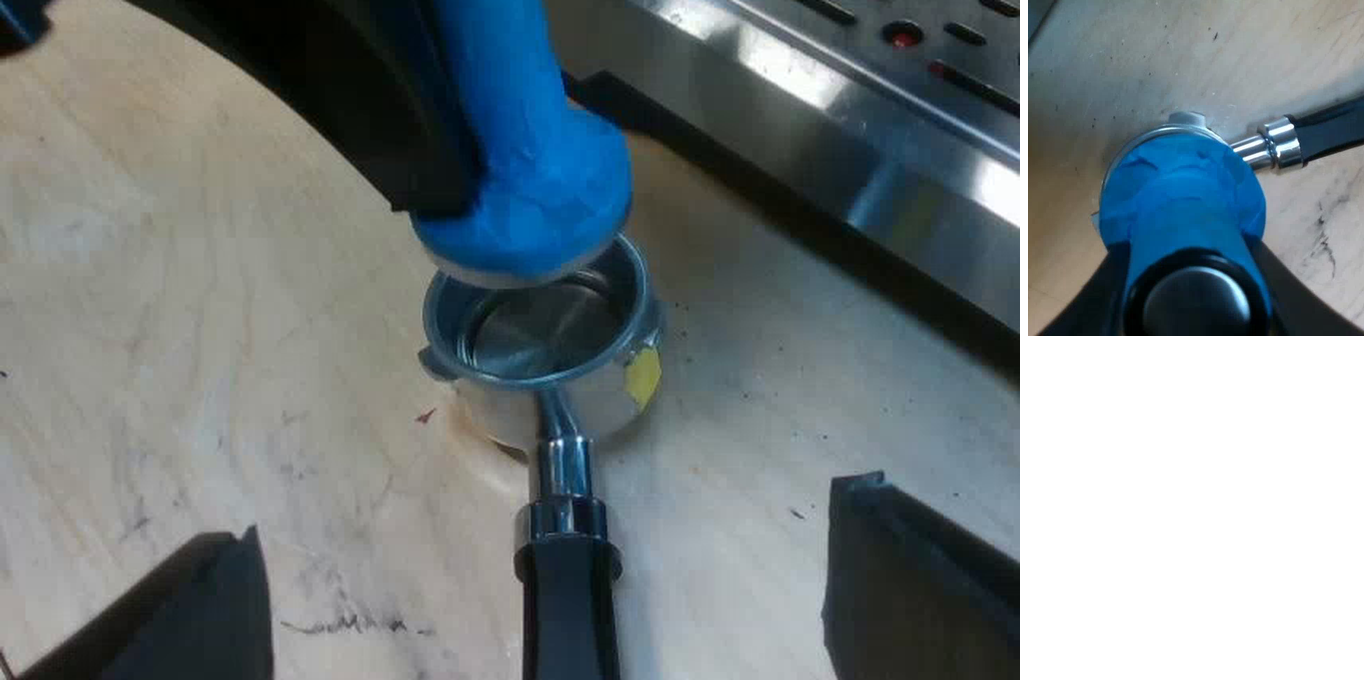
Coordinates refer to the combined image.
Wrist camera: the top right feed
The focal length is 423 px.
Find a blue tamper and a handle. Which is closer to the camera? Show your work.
Blue tamper: pixel (1180, 189), depth: about 10.7 cm
Handle: pixel (1345, 129), depth: about 19.0 cm
Depths: 10.7 < 19.0
Answer: blue tamper
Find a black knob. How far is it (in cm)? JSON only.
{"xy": [1194, 301], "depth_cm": 7.7}
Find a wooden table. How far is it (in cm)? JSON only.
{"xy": [1047, 210], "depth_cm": 20.1}
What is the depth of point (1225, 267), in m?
0.078
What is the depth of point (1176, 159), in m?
0.119
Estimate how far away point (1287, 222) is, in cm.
21.5
